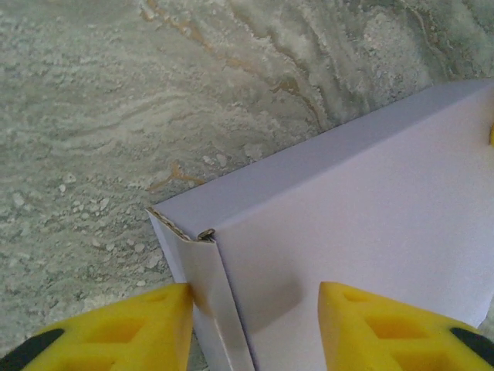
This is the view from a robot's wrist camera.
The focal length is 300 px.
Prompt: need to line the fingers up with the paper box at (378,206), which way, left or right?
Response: right

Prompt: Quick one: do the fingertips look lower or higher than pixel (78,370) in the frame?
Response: higher

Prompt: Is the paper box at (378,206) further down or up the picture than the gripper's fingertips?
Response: up

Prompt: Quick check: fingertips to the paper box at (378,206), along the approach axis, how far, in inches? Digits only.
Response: 1.4

